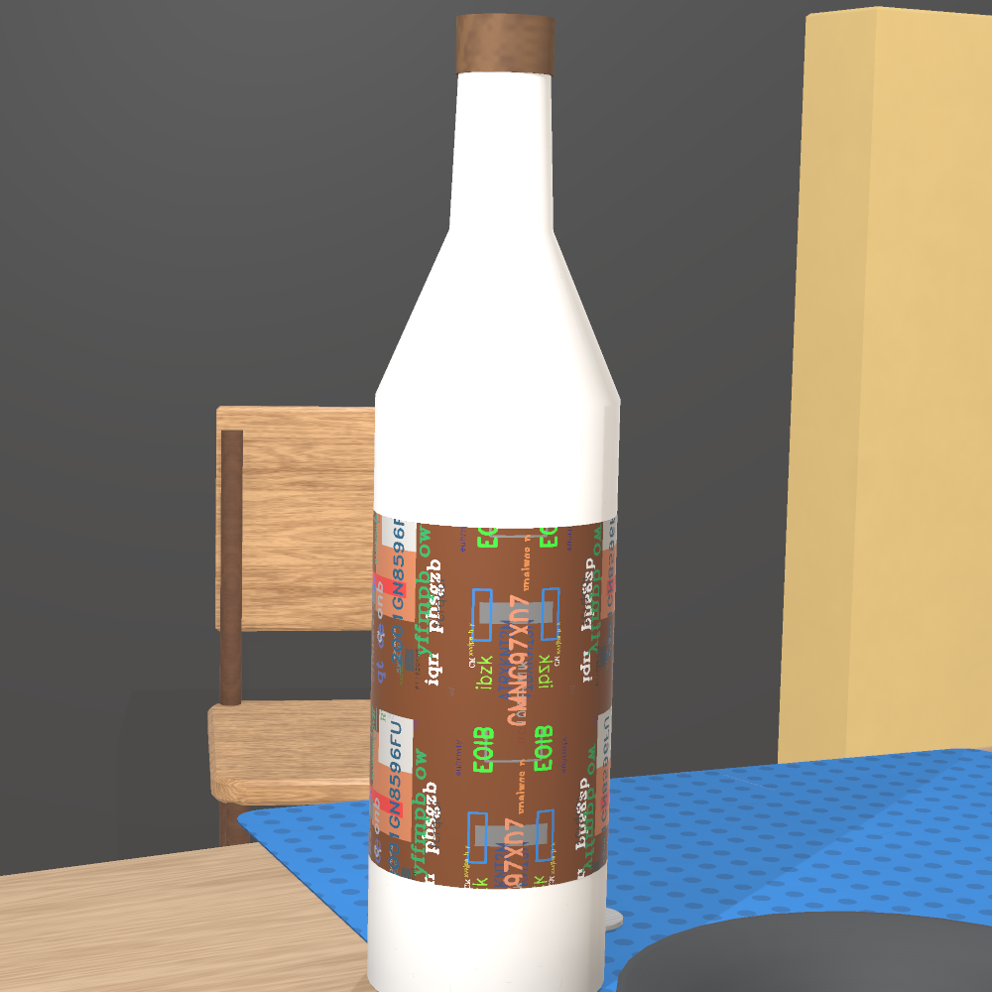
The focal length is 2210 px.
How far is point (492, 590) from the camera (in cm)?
65.4
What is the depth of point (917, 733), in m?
2.93
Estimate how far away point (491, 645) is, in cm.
65.6
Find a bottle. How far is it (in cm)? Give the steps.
Position in the image: (493, 574)
Edge pixels: (374, 501), (616, 505)
Size in the image = √((616 − 374)² + (505 − 501)²) = 242 px
Real size ≈ 7.4 cm
Depth = focal length × real size ÷ size in the image = 2210 × 7.4 ÷ 242 = 67.6 cm
